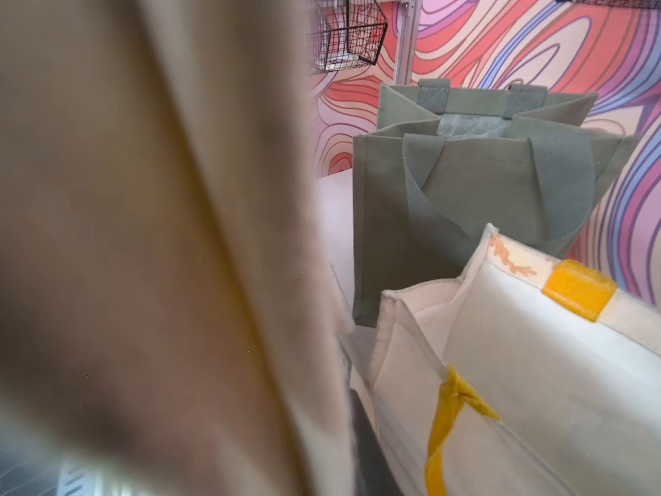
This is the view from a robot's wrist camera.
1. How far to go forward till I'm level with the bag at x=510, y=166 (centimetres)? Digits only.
22.4
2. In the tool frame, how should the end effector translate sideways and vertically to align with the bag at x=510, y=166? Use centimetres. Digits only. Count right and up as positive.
[18.2, 3.1]
